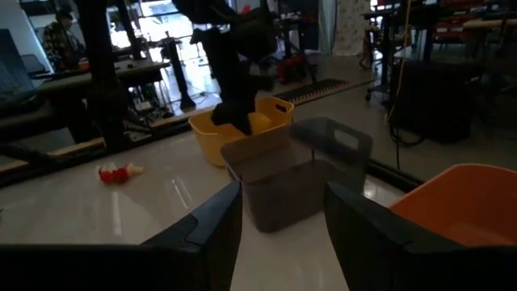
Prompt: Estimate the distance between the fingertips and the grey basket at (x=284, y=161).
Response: Approx. 36.4 centimetres.

